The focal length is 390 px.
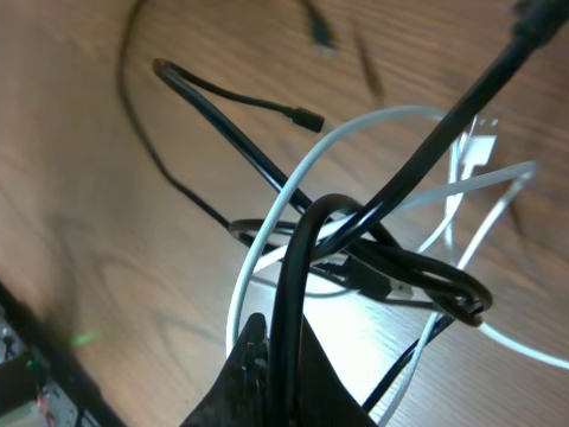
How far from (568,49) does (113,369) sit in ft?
1.70

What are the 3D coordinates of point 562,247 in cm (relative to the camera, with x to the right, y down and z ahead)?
(16.1, 2.0, 22.8)

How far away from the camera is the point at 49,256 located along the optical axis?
0.49m

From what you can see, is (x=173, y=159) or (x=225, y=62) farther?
(x=173, y=159)

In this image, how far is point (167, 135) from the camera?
1.205 feet

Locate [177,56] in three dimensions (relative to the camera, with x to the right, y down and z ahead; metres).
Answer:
(-0.100, -0.146, 0.351)

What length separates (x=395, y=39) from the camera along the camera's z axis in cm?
25.9

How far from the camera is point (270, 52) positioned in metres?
0.30

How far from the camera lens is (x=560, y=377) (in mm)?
236

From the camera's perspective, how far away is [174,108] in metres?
0.36

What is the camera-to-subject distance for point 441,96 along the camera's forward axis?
0.25m

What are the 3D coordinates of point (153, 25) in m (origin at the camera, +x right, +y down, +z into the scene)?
(-0.126, -0.180, 0.361)

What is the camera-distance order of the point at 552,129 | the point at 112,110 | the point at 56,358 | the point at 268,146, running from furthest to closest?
the point at 56,358 > the point at 112,110 > the point at 268,146 > the point at 552,129

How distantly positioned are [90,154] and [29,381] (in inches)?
11.94

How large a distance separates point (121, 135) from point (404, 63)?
29.0cm

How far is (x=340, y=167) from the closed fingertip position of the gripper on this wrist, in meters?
0.21

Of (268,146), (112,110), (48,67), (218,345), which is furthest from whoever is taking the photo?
(48,67)

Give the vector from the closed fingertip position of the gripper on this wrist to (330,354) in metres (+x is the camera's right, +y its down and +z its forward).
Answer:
(0.041, 0.078, 0.215)

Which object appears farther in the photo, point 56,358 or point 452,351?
point 56,358

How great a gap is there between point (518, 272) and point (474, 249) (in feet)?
0.09

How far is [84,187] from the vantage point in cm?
44.1

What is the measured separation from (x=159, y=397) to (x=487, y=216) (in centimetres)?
37.6

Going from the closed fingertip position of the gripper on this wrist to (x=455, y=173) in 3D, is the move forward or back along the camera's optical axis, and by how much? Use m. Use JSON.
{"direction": "forward", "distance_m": 0.155}

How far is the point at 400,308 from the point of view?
10.95 inches

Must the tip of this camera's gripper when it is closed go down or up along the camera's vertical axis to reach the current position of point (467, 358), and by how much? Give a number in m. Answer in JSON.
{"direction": "down", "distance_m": 0.062}

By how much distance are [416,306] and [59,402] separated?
0.46 meters

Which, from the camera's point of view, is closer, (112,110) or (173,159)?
(173,159)
